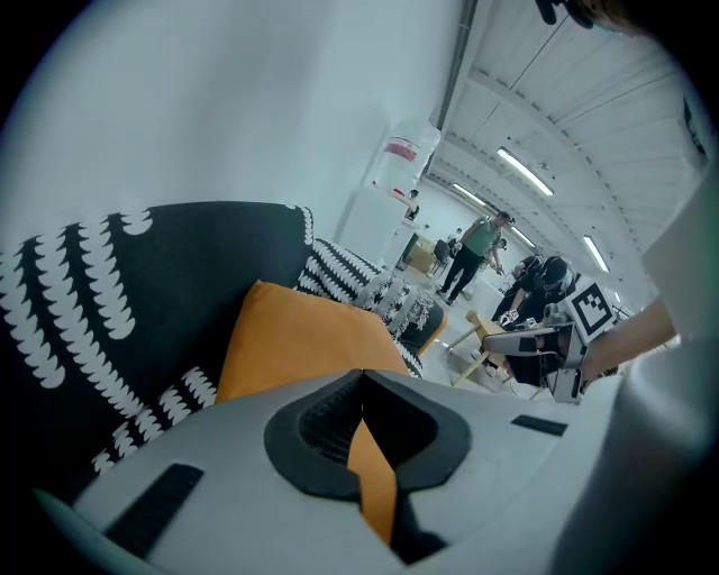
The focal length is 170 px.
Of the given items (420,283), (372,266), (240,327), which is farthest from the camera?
(420,283)

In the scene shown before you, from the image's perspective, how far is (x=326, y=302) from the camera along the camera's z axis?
41.0 cm

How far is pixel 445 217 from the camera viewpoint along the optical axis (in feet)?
13.382

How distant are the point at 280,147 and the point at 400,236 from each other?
66.27 inches

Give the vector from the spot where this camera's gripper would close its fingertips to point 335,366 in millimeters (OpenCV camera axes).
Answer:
(-50, 88, 161)

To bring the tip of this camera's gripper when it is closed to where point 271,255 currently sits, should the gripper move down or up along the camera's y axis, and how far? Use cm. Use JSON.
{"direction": "up", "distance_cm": 12.9}

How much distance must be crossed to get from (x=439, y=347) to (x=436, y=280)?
2327 millimetres

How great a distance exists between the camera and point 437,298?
2527 millimetres

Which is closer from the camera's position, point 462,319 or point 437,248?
point 462,319

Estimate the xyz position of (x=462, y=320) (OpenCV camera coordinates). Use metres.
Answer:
(1.455, 0.521, 2.186)

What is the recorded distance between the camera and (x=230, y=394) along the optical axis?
0.532 feet

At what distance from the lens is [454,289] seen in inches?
105.00

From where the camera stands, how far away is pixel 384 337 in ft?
1.320

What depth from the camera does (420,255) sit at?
328.3cm

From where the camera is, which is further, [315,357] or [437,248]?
[437,248]

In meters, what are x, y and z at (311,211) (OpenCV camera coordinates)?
(-0.193, -0.290, 0.634)

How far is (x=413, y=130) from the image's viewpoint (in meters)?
0.709

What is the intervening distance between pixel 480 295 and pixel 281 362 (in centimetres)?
379.2

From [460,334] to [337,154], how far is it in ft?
6.797

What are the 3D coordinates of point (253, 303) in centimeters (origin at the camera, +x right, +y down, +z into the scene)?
(-21.4, 3.9, 30.7)

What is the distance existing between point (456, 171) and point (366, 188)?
451.9cm

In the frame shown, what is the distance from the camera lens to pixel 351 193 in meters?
0.894

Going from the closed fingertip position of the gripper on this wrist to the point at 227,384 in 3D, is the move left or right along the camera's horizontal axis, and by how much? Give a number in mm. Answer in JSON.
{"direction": "left", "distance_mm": 184}

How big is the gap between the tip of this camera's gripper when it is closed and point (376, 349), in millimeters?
260

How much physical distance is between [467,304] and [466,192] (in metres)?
3.059

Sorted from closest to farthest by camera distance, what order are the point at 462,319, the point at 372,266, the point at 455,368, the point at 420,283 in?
1. the point at 372,266
2. the point at 455,368
3. the point at 462,319
4. the point at 420,283
